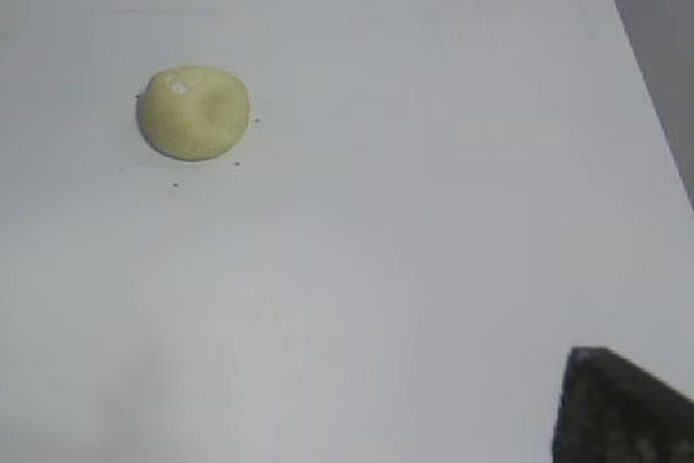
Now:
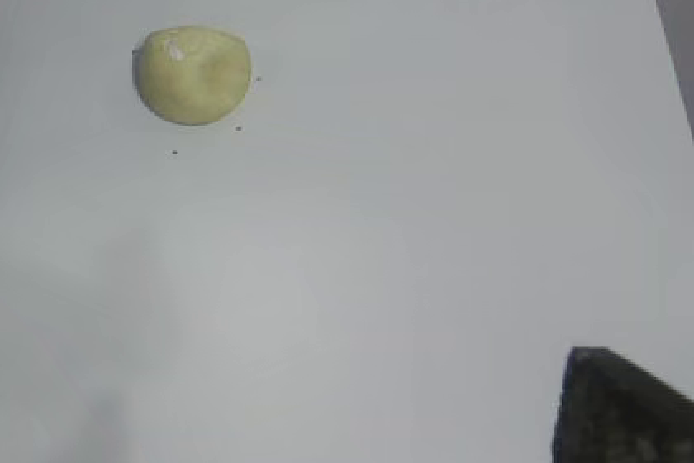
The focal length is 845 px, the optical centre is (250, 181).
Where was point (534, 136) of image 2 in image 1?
[525, 169]
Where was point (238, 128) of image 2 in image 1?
[238, 162]
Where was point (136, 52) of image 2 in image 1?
[139, 96]
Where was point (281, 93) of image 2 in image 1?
[279, 132]
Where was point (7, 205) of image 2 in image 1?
[10, 232]
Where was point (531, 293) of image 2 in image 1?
[531, 312]
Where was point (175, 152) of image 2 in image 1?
[177, 184]
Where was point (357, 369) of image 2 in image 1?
[359, 384]
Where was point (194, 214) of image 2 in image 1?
[194, 239]
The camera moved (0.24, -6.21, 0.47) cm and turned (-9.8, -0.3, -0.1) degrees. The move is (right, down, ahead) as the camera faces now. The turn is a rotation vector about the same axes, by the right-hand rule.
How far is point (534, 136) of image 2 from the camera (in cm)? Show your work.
In image 1: (525, 169)
Lens distortion: small
Corrected for the turn = (525, 169) rotated by (9.8, 0.3, 0.1) degrees = (535, 23)
Disparity in y = 23 − 136 = -113 px
Pixels from centre = 23 − 181 = -158 px
Depth = (focal length × move down − pixels from centre × move ahead) ÷ disparity = (845 × (-6.21) − (-158) × 0.47) ÷ (-113) = (-5247.45 − (-74.26)) ÷ (-113) = -5173.19 ÷ (-113) = 45.8 cm
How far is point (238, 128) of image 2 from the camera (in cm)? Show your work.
In image 1: (238, 162)
Lens distortion: small
Corrected for the turn = (238, 162) rotated by (9.8, 0.3, 0.1) degrees = (242, 15)
Disparity in y = 15 − 128 = -113 px
Pixels from centre = 15 − 181 = -166 px
Depth = (focal length × move down − pixels from centre × move ahead) ÷ disparity = (845 × (-6.21) − (-166) × 0.47) ÷ (-113) = (-5247.45 − (-78.02)) ÷ (-113) = -5169.43 ÷ (-113) = 45.7 cm
